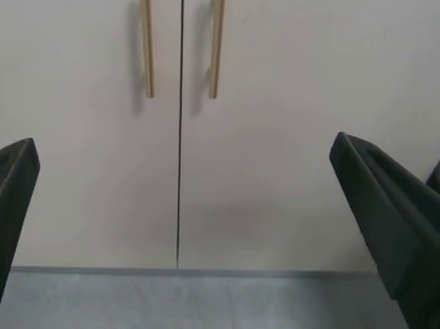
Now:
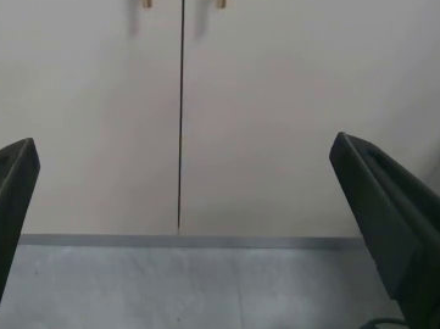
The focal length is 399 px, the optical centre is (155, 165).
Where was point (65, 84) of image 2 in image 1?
[78, 151]
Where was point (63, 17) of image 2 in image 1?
[79, 102]
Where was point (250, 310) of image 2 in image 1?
out of view
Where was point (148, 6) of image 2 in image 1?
[151, 96]
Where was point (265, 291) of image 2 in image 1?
[256, 318]
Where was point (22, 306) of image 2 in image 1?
out of view
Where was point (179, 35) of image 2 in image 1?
[178, 115]
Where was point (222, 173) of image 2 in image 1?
[216, 220]
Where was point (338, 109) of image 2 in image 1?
[317, 170]
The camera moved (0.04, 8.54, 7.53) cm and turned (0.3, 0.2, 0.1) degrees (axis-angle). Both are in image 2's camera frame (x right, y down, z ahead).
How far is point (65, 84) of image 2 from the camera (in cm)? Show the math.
Same point in image 1: (78, 151)
Lens distortion: small
With the camera's turn undone = (78, 151) rotated by (-0.3, -0.2, -0.1) degrees = (77, 153)
Disparity in y = 153 - 84 = 69 px
Pixels from centre = 153 - 165 = -12 px
Depth = (focal length × move down - pixels from centre × move ahead) / disparity = (399 × 8.54 - (-12) × 7.53) / 69 = (3407.46 - (-90.36)) / 69 = 3497.82 / 69 = 50.7 cm
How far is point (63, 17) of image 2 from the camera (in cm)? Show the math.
Same point in image 1: (79, 102)
Lens distortion: small
With the camera's turn undone = (79, 102) rotated by (-0.3, -0.2, -0.1) degrees = (78, 104)
Disparity in y = 104 - 17 = 87 px
Pixels from centre = 104 - 165 = -61 px
Depth = (focal length × move down - pixels from centre × move ahead) / disparity = (399 × 8.54 - (-61) × 7.53) / 87 = (3407.46 - (-459.33)) / 87 = 3866.79 / 87 = 44.4 cm
